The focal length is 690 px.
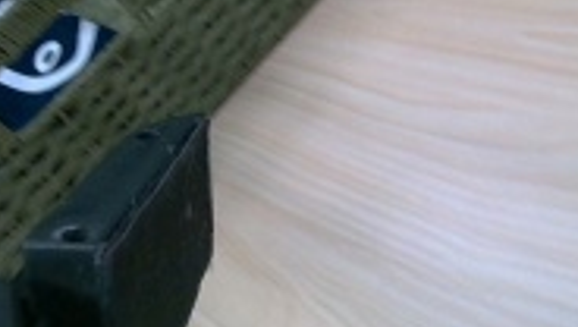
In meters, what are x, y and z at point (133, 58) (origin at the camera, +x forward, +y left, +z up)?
(0.360, 0.079, 0.055)

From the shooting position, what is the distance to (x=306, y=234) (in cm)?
31.5

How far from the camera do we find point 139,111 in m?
0.372

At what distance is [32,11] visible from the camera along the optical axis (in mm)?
323

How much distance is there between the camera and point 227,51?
0.395 m

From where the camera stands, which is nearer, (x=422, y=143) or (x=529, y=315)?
(x=529, y=315)

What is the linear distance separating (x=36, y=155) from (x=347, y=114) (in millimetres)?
152

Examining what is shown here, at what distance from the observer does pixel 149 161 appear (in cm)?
8.8

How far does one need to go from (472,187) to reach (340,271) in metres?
0.066

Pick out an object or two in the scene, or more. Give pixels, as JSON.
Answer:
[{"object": "pouch", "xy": [17, 64]}]

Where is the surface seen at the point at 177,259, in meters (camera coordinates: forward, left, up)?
(0.091, 0.014, -0.012)

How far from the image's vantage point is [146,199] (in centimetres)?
8.0

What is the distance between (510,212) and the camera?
0.883 ft

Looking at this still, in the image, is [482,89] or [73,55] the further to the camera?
[73,55]

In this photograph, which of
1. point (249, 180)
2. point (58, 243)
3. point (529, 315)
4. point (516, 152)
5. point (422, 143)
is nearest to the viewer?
point (58, 243)

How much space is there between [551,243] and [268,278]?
12.4cm

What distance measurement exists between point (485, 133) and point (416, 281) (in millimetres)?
76

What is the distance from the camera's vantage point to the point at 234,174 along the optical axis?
1.197 feet
